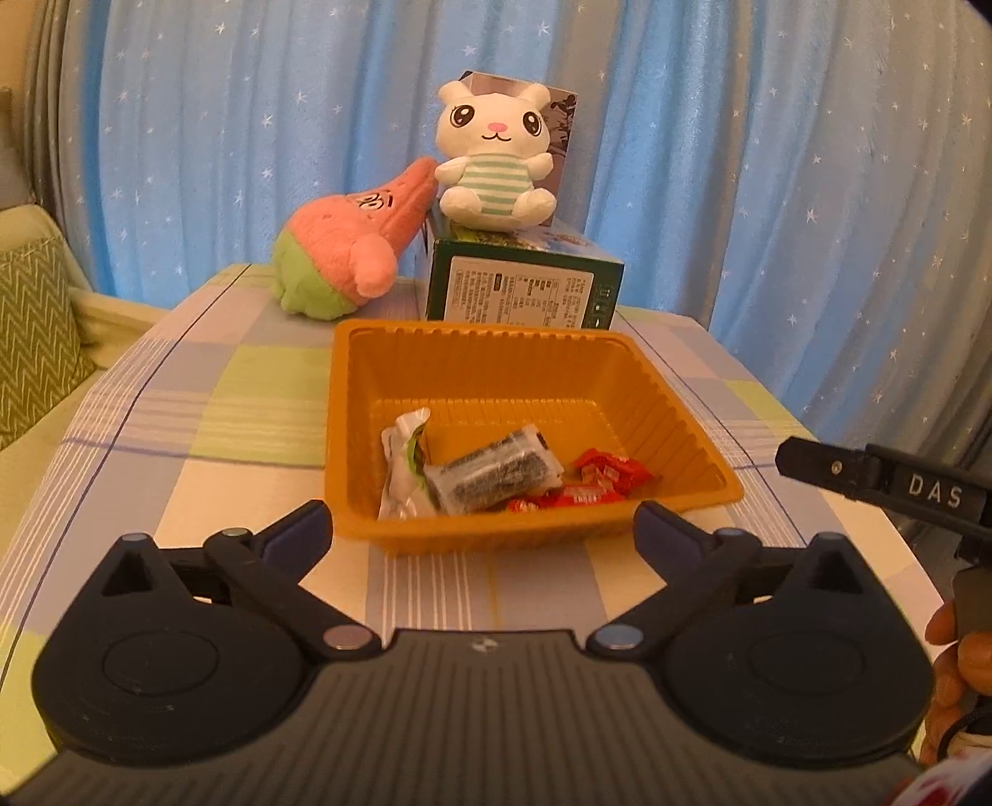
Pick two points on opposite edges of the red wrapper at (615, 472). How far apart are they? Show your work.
Actual span: about 5.5 cm
Endpoints: (577, 459), (644, 483)
Apparent span = sqrt((644 - 577)^2 + (483 - 459)^2) = 71 px
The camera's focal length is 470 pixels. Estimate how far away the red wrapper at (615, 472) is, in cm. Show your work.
Depth = focal length * actual span / apparent span = 470 * 5.5 / 71 = 36.4 cm
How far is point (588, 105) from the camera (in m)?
0.586
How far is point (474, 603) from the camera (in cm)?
25.4
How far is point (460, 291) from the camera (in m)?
0.452
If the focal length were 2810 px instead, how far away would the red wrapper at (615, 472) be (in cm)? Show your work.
Depth = focal length * actual span / apparent span = 2810 * 5.5 / 71 = 217.7 cm
